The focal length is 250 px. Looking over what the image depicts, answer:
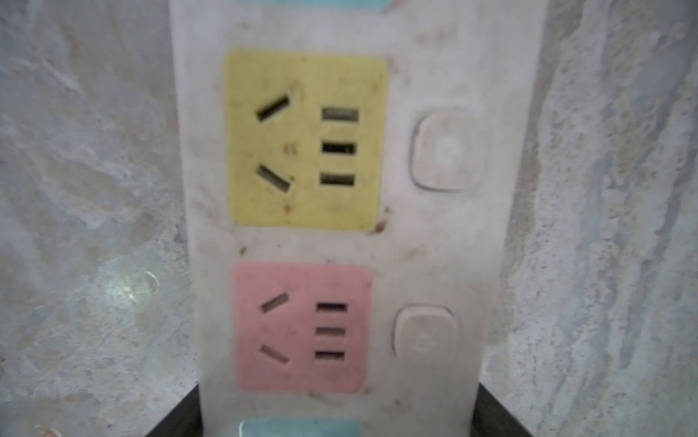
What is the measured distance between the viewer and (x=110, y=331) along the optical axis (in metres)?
0.090

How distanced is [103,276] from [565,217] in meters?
0.172

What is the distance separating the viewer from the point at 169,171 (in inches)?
3.28

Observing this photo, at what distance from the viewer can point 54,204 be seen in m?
0.082

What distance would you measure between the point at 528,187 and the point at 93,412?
192 mm

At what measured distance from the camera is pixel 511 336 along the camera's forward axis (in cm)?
10.1

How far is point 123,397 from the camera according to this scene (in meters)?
0.094

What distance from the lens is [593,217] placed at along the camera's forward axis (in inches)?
3.76

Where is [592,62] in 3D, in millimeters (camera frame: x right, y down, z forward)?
(78, -47, 88)

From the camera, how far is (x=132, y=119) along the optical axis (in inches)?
3.16

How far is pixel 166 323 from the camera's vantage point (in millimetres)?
91

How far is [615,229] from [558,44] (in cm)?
6.5

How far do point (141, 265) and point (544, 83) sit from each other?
0.498 feet

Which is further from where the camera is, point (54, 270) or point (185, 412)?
point (54, 270)

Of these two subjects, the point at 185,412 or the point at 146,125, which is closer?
the point at 185,412

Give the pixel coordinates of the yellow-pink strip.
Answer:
[340,245]

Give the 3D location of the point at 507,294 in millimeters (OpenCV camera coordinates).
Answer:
(61, 28, 98)

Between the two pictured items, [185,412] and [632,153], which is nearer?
[185,412]
